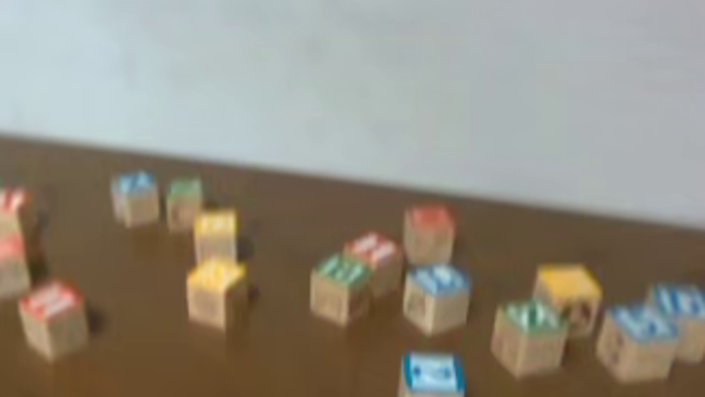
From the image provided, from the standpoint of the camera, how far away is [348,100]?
0.625m

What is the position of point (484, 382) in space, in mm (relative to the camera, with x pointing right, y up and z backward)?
(75, -106, -410)

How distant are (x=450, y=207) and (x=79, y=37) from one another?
38.6 centimetres

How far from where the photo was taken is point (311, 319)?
45.4 cm

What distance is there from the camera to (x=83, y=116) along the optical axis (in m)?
0.704

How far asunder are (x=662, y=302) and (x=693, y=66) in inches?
7.85

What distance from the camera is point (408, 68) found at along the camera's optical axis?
23.63 inches

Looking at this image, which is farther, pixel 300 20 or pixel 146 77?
pixel 146 77

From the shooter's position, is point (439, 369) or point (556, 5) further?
point (556, 5)

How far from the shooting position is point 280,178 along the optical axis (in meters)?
0.645

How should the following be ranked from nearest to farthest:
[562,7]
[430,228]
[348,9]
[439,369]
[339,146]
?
[439,369] < [430,228] < [562,7] < [348,9] < [339,146]

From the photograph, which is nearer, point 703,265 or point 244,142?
point 703,265

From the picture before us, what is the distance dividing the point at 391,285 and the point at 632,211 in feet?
0.762

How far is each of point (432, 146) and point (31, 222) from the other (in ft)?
1.115

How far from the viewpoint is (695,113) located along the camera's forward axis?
0.561 meters

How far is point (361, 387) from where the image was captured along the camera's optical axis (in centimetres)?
39.9

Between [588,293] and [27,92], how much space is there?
577mm

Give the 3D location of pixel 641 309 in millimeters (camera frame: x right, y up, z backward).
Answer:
(166, -66, -433)

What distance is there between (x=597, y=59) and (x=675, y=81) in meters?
0.056

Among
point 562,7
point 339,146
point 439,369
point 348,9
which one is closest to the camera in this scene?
point 439,369

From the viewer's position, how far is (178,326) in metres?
0.440

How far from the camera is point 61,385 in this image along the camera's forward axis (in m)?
0.385

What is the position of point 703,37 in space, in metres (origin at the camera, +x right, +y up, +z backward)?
(0.240, 0.109, -0.538)
